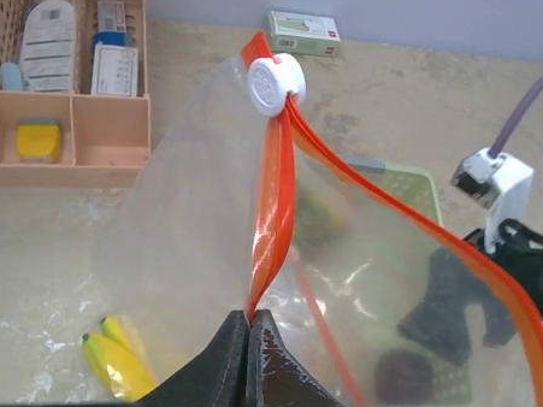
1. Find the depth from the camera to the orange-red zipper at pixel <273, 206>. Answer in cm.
The camera is 12.8cm from the orange-red zipper at pixel <273, 206>.
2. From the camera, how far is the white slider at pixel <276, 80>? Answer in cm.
Its depth is about 12.5cm.
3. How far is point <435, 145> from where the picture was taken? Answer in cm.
Looks like 74.2cm.
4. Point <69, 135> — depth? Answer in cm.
Estimated at 55.1cm.
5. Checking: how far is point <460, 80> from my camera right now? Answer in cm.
84.4cm from the camera.
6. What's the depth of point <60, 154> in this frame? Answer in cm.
Approximately 54.0cm.
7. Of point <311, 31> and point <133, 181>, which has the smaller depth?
Closer: point <133, 181>
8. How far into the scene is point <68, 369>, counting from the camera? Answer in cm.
It's 45.2cm away.
